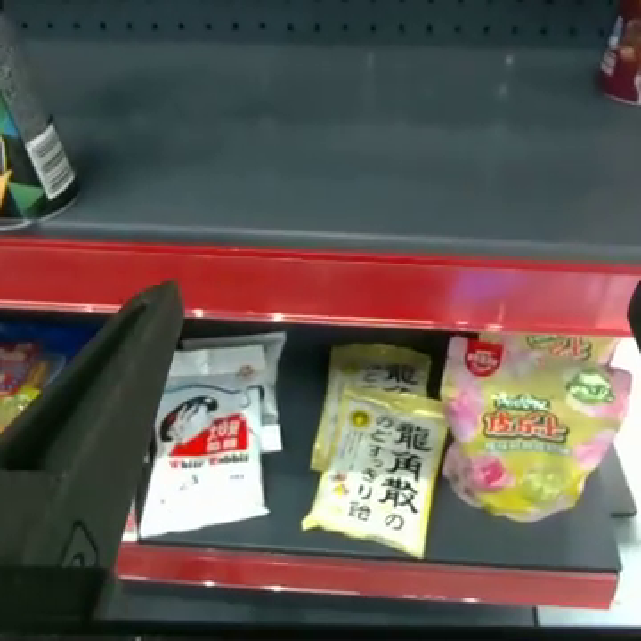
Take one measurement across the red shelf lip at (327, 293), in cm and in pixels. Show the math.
Real span ≈ 3.9 cm
Opposite edges: (326, 322), (329, 252)
Apparent span = √((329 - 326)² + (322 - 252)²) = 70 px
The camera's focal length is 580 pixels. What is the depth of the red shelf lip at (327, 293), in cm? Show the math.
Depth = focal length × real span / apparent span = 580 × 3.9 / 70 = 32.3 cm
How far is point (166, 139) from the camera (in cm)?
39.5
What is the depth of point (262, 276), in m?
0.315
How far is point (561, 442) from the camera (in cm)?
57.5
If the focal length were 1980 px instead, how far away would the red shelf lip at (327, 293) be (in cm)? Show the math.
Depth = focal length × real span / apparent span = 1980 × 3.9 / 70 = 110.3 cm
